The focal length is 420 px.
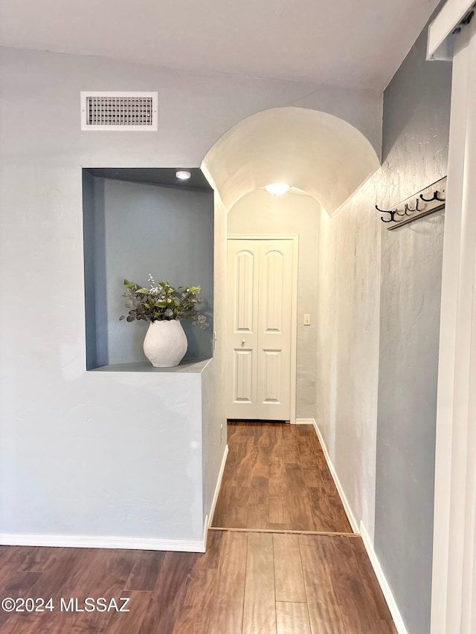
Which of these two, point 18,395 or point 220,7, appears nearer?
point 220,7

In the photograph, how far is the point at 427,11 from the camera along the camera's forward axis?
1.41 metres

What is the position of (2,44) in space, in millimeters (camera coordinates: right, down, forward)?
(-1135, -1316, 2029)

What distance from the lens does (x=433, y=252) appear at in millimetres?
1407

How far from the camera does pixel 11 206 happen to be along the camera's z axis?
2.13 m

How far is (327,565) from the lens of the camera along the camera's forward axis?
206 centimetres

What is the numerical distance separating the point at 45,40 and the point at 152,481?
86.2 inches

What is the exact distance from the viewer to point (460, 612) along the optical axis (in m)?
1.14

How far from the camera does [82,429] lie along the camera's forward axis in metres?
2.20

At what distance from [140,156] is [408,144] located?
48.8 inches

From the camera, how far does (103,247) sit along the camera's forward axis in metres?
2.43

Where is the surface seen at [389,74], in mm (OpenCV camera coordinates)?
(669, -1071, 1860)

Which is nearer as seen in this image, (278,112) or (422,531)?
(422,531)

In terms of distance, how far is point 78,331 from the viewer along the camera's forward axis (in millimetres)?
2168

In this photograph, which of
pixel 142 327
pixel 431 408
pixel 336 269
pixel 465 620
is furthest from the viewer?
pixel 336 269

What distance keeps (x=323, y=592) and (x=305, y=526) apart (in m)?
0.59

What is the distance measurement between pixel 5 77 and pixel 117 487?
2.14 m

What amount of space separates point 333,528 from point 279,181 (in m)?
2.45

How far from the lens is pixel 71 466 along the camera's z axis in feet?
7.23

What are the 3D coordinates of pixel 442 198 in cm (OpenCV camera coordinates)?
(65, -38, 133)

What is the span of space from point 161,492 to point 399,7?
7.54 feet

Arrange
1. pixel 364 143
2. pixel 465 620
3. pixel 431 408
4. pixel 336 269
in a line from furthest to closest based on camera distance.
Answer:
pixel 336 269
pixel 364 143
pixel 431 408
pixel 465 620

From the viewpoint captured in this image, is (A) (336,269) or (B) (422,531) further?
(A) (336,269)
